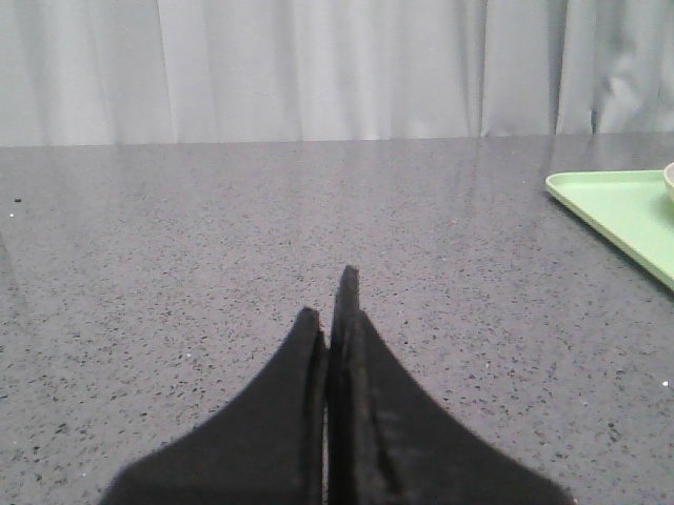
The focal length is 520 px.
point (385, 396) depth from viewpoint (inches) ... 3
point (385, 396) to point (336, 242) straight line (inches) ... 13
nearer the camera, point (279, 464) or point (650, 174) ... point (279, 464)
point (537, 443) camera range (inches) ... 8
camera range to point (197, 124) (inches) ... 29
real distance point (360, 139) to point (279, 464) (inches) ... 28
